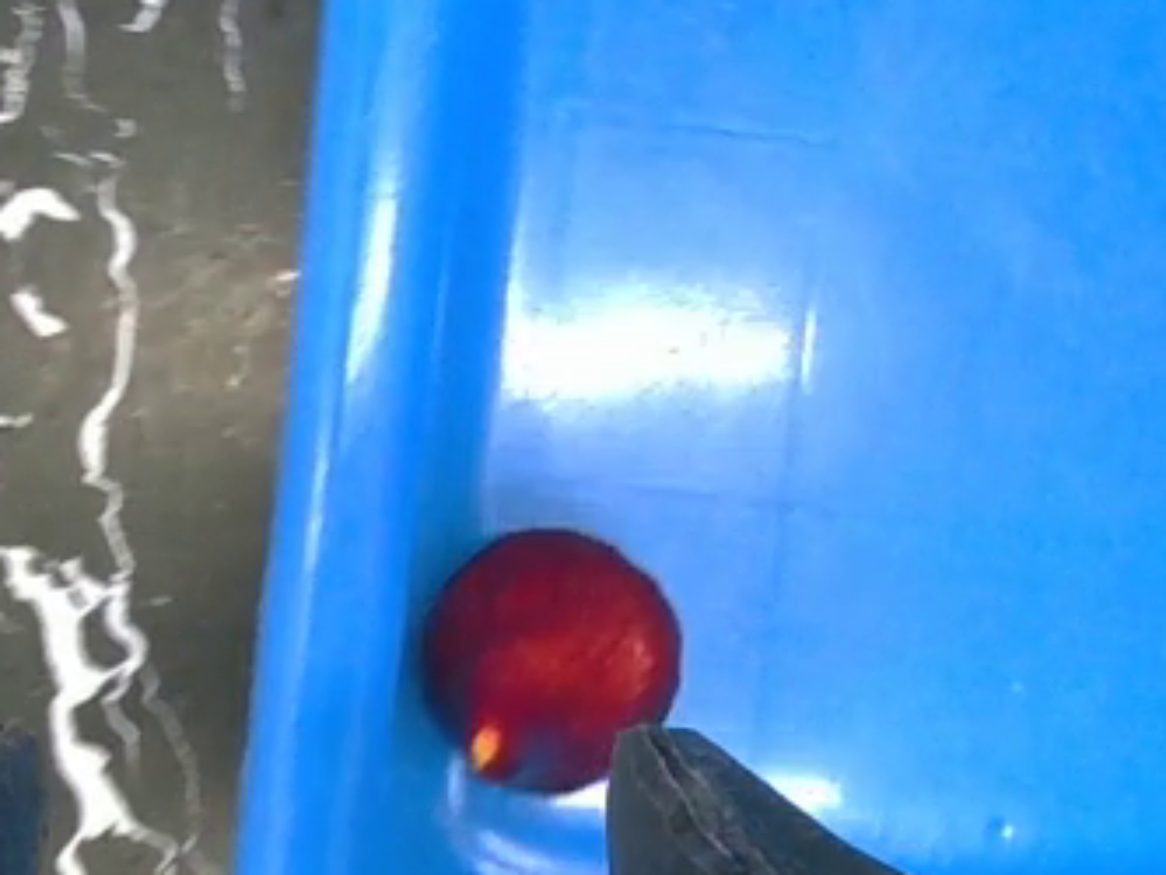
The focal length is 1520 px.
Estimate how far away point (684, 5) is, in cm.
30.4
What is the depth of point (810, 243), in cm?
31.0
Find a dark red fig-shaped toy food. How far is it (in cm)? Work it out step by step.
Position in the image: (551, 631)
Edges: (460, 744), (635, 568)
Apparent span = √((635 - 460)² + (744 - 568)²) = 248 px
Actual span ≈ 4.8 cm
Distance from the camera = focal length × actual span / apparent span = 1520 × 4.8 / 248 = 29.4 cm
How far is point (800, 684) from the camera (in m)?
0.32
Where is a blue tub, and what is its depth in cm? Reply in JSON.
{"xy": [1097, 180], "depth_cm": 31.2}
